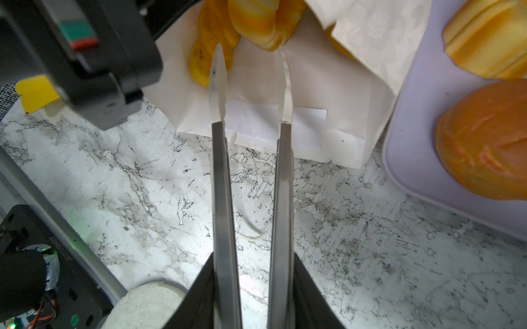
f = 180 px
Query: Does the smooth lilac tray located at (438, 84) appear on the left or right relative to the tool tip?
Result: right
Query: Quick check: fingertips to the smooth lilac tray located at (438, 84), along the approach axis, how far?
Result: about 13.3 cm
Query: What is the vertical displacement of the smooth lilac tray located at (438, 84) from the gripper axis in the gripper's frame?
Result: up by 6.7 cm
